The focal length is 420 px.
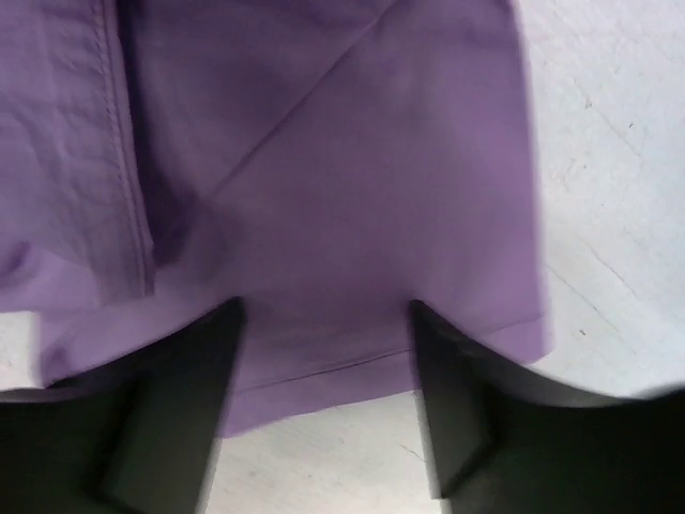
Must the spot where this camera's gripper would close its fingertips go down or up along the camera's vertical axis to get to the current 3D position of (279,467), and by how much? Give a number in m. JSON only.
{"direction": "down", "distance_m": 0.071}

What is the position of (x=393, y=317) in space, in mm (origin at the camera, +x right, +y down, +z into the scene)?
(18, 19, 148)

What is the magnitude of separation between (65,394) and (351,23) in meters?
0.11

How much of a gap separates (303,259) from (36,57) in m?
0.09

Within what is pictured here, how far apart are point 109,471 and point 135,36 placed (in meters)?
0.11

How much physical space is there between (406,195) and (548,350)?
3.35 inches

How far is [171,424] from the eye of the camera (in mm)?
88

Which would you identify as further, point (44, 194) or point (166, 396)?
point (44, 194)

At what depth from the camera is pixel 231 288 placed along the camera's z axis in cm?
14.3

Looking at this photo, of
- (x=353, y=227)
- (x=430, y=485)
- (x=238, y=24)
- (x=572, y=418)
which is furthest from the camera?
(x=430, y=485)

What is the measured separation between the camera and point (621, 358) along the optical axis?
161 mm

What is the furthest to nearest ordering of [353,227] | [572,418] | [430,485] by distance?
[430,485] > [353,227] > [572,418]

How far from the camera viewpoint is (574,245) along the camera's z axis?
14.2cm

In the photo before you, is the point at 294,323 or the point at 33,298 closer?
the point at 33,298

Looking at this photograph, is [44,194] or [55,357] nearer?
[44,194]

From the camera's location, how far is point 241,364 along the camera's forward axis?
0.507 ft

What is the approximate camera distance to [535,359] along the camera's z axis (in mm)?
160

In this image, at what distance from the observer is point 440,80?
11.7 centimetres

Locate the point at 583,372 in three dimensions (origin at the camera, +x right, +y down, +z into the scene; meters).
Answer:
(0.095, 0.043, 0.164)

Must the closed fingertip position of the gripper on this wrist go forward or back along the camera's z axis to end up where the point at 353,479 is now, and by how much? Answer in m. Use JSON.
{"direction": "forward", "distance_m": 0.034}

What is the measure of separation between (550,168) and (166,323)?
0.454 feet

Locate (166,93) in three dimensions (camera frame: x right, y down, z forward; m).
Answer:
(-0.049, -0.047, 0.116)

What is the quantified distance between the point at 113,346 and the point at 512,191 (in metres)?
0.15

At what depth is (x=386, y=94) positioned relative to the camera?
0.387ft

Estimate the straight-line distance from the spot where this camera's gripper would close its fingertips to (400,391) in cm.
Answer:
4.6

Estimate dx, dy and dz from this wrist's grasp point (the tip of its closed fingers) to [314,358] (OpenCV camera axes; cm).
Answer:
(-0.4, 1.8, 0.5)

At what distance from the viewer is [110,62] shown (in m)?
0.11
